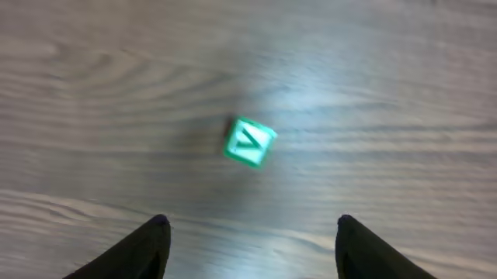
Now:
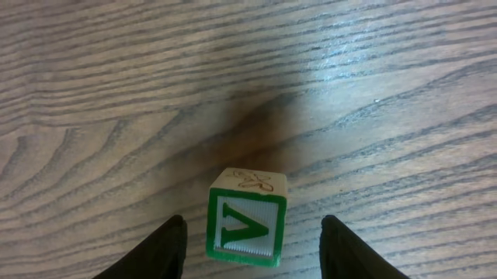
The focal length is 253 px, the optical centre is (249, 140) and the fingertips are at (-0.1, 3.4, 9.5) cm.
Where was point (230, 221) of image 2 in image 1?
[243, 137]
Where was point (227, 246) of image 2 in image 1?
[237, 151]
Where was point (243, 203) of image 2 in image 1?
[252, 129]
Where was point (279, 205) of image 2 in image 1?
[270, 135]
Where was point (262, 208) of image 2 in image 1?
[260, 134]
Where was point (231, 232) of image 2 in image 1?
[242, 144]
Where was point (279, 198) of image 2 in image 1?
[271, 131]
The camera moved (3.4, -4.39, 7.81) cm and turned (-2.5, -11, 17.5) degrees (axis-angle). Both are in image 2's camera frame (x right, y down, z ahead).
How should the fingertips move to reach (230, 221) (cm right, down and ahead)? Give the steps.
Same point in image 1: (243, 137)
Lens distortion: small
With the camera's turn undone = (243, 137) rotated by (2.5, 11, -17.5) degrees = (289, 120)
Disparity in y = 120 - 221 = -101 px
Pixels from centre = 120 - 140 = -20 px
Depth = (focal length * move down - pixels from centre * move ahead) / disparity = (253 * (-4.39) - (-20) * 7.81) / (-101) = (-1110.67 - (-156.2)) / (-101) = -954.47 / (-101) = 9.5 cm
Right of the camera = (x - centre x) * depth / focal length = (230 - 249) * 9.5 / 253 = -0.7 cm
Down from the camera = (y - centre y) * depth / focal length = (221 - 140) * 9.5 / 253 = 3.0 cm
From the fingertips = (right, down, depth) - fingertips = (-0.7, 3.0, 9.5) - (-0.1, 3.4, 9.5) = (-0.6, -0.4, 0.0) cm
If I closed now, would that point be between the fingertips? yes
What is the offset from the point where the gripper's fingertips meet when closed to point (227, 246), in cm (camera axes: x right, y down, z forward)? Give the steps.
Same point in image 1: (237, 151)
Lens distortion: small
With the camera's turn undone = (237, 151) rotated by (2.5, 11, -17.5) degrees = (287, 136)
Disparity in y = 136 - 246 = -110 px
Pixels from centre = 136 - 140 = -4 px
Depth = (focal length * move down - pixels from centre * move ahead) / disparity = (253 * (-4.39) - (-4) * 7.81) / (-110) = (-1110.67 - (-31.24)) / (-110) = -1079.43 / (-110) = 9.8 cm
Right of the camera = (x - centre x) * depth / focal length = (227 - 249) * 9.8 / 253 = -0.9 cm
Down from the camera = (y - centre y) * depth / focal length = (246 - 140) * 9.8 / 253 = 4.1 cm
From the fingertips = (right, down, depth) - fingertips = (-0.9, 4.1, 9.8) - (-0.1, 3.4, 9.5) = (-0.8, 0.7, 0.3) cm
If I closed now, would that point be between the fingertips? yes
